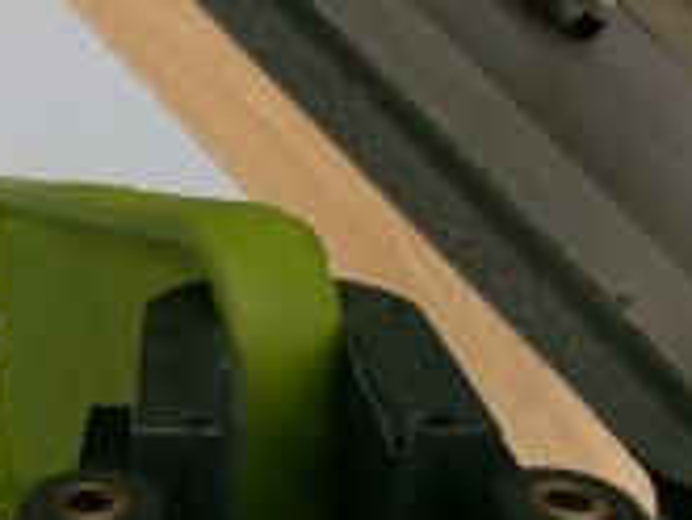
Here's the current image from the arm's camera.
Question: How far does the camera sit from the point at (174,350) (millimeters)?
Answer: Depth: 87 mm.

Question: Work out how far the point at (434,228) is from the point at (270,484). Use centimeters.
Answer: approx 145.4 cm

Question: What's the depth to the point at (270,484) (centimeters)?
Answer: Approximately 9.0 cm.

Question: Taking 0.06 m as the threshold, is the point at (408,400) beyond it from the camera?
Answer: yes

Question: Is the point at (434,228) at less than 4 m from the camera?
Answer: yes

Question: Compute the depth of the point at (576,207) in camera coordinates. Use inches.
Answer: 65.4 in.

